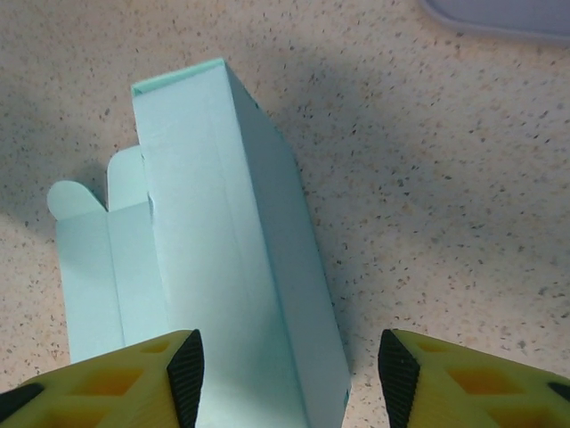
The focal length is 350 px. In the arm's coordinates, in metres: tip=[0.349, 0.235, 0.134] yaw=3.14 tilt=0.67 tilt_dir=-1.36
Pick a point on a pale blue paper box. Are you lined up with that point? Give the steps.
Pale blue paper box: pixel (202, 244)
Where the gripper would land, going straight down: (304, 333)
Gap right in the picture ~ -0.033 m
Gap up in the picture ~ 0.030 m
Picture right, in the arm's axes = (cos(yaw), sin(yaw)) = (cos(3.14), sin(3.14)) = (-1.000, 0.002)
Picture up, in the arm's axes = (-sin(yaw), cos(yaw)) = (-0.002, -1.000)
Move = gap right * picture right + gap up * picture up = -0.033 * (-1.000, 0.002) + 0.030 * (-0.002, -1.000) = (0.033, -0.030) m
Target = tip + move = (0.349, 0.235) + (0.033, -0.030) = (0.382, 0.205) m
Distance to move = sqrt(0.033**2 + (-0.030)**2) = 0.045 m
Lined up (within 0.02 m)? 0.045 >= 0.02, so no
